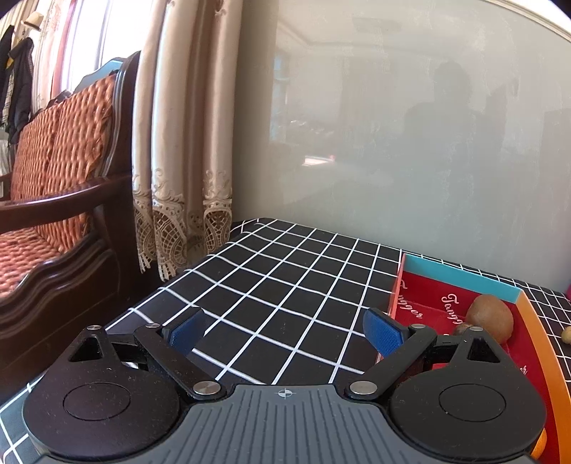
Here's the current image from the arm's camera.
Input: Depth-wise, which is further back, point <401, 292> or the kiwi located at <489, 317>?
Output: Point <401, 292> is more distant.
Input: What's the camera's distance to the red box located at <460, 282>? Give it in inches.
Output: It's roughly 10.2in from the lens.
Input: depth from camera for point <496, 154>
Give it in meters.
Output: Roughly 0.345m.
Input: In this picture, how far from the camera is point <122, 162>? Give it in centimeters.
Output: 52.2cm, roughly.
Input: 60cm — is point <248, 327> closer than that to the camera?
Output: yes
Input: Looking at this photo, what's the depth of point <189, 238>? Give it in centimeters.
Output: 54.4cm from the camera.
